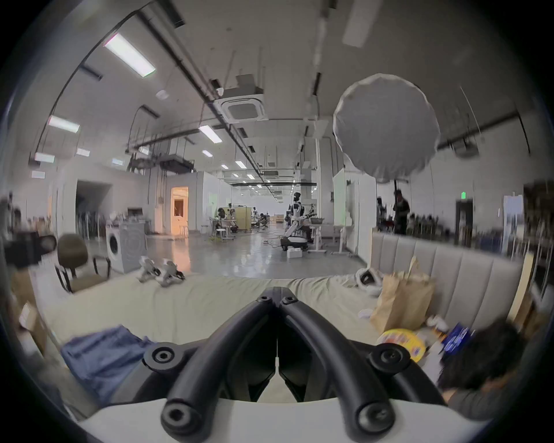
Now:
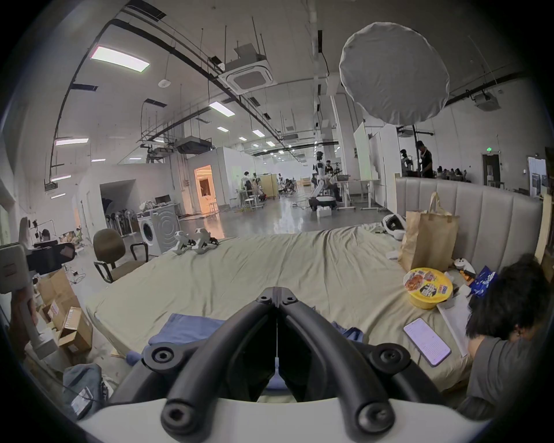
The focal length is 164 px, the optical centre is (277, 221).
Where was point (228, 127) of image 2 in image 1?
[213, 152]
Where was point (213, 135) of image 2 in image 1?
[197, 157]
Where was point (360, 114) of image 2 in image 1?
[341, 160]
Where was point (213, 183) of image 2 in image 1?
[188, 206]
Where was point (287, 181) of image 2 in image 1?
[261, 215]
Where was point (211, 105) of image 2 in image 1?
[201, 127]
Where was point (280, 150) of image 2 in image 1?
[259, 185]
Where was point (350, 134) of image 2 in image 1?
[329, 178]
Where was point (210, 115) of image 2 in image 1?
[197, 137]
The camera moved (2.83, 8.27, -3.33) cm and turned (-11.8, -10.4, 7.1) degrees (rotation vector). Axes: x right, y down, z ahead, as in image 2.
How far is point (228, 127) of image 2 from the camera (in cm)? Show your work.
In image 1: (213, 152)
Lens distortion: too large to triangulate
Depth by eye ≈ 694.6 cm
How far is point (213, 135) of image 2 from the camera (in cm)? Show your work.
In image 1: (197, 157)
Lens distortion: too large to triangulate
Depth by eye ≈ 696.3 cm
